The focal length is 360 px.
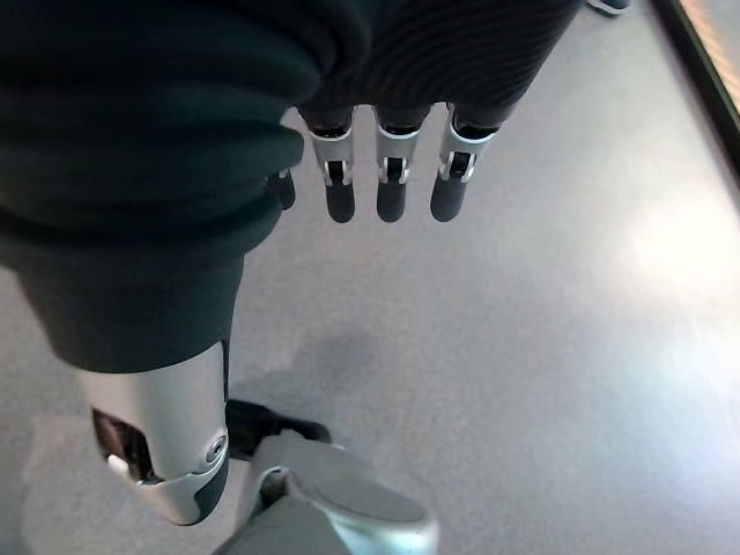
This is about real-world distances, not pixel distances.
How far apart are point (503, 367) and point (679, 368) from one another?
1.163 ft

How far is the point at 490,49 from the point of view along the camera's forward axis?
0.259 ft

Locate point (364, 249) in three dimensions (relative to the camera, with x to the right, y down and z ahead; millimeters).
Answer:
(18, -78, 615)

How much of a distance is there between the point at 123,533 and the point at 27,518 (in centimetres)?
11.1

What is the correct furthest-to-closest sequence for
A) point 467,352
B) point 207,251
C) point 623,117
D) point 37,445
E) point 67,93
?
point 623,117, point 467,352, point 37,445, point 207,251, point 67,93

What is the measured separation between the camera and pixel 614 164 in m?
0.766

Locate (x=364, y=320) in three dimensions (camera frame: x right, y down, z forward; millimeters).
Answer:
(17, 41, 582)

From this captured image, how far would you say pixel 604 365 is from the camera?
63.9 centimetres

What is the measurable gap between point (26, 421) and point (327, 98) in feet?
1.888

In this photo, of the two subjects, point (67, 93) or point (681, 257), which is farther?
point (681, 257)

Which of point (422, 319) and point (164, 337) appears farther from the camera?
point (422, 319)

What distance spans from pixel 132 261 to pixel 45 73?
0.030 meters

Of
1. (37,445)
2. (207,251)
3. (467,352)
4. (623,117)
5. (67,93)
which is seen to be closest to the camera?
(67,93)

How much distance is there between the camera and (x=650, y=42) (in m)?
0.898

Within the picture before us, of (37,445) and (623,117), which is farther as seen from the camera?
(623,117)

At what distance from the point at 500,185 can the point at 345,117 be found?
0.647 metres

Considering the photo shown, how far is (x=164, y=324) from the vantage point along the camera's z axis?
0.081 metres

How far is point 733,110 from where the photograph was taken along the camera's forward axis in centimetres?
85.4

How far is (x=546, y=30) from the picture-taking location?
2.99 inches

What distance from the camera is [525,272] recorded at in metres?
0.659

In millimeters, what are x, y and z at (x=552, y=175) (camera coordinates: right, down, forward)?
(392, -238, 727)

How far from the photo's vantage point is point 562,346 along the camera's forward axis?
2.080ft

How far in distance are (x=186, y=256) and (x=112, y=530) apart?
1.774 feet
